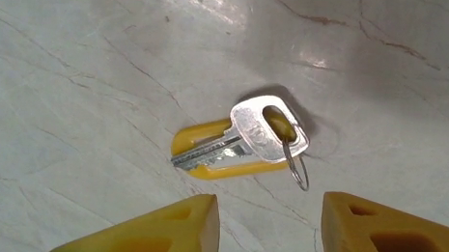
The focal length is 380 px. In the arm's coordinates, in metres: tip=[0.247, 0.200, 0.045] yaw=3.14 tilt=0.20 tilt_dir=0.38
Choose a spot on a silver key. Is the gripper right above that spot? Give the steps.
Silver key: pixel (251, 142)
Where the gripper would land: (287, 130)
Gap right in the image ~ -0.012 m
Gap up in the image ~ -0.007 m
Image right, in the arm's axes = (cos(yaw), sin(yaw)) = (cos(3.14), sin(3.14)) = (-1.000, 0.002)
Image up, in the arm's axes = (-sin(yaw), cos(yaw)) = (-0.002, -1.000)
Move = gap right * image right + gap up * image up = -0.012 * (-1.000, 0.002) + (-0.007) * (-0.002, -1.000) = (0.012, 0.007) m
New position = tip + move = (0.247, 0.200) + (0.012, 0.007) = (0.259, 0.207) m
Distance to move = sqrt(0.012**2 + 0.007**2) = 0.014 m
Lined up (within 0.02 m)? 0.014 < 0.02, so yes
